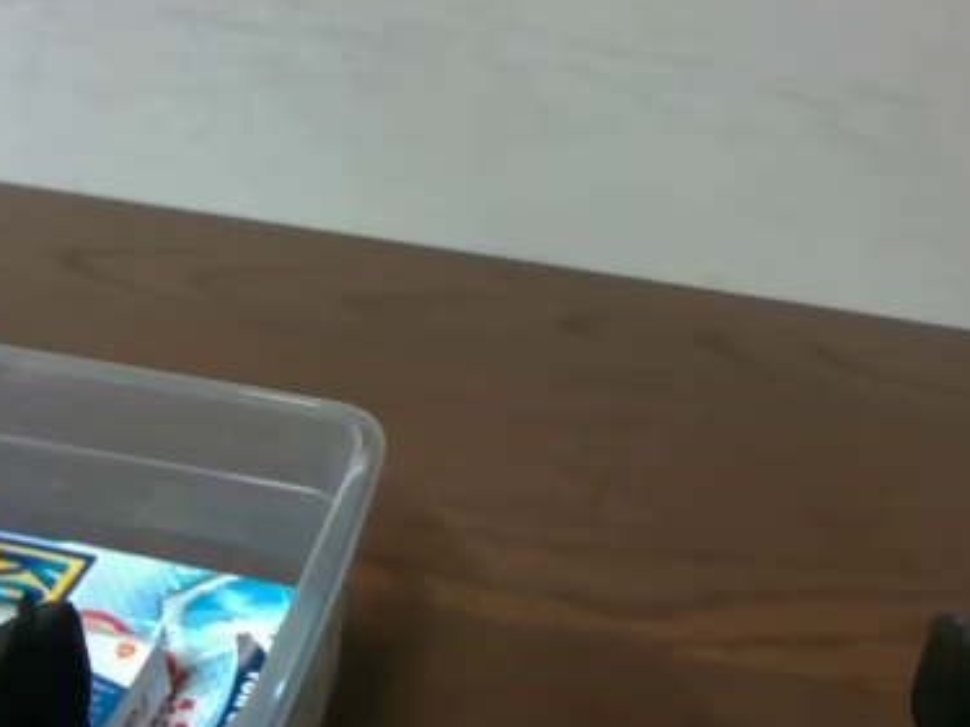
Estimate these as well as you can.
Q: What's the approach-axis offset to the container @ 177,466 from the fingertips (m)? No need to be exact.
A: 0.16 m.
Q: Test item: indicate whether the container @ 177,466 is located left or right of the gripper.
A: Left.
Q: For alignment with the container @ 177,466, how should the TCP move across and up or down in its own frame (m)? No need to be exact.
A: Left 0.11 m, then down 0.07 m.
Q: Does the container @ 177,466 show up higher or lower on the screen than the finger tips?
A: Higher.
